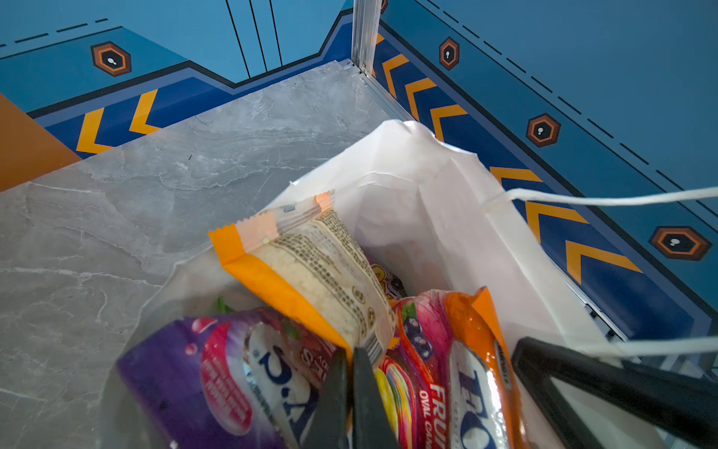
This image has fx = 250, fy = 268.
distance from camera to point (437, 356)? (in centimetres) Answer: 14.3cm
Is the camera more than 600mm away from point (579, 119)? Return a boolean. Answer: false
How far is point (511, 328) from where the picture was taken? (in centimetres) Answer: 12.2cm
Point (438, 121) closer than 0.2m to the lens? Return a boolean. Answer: false
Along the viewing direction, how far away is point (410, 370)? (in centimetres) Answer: 14.6cm
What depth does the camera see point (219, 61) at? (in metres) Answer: 0.460m
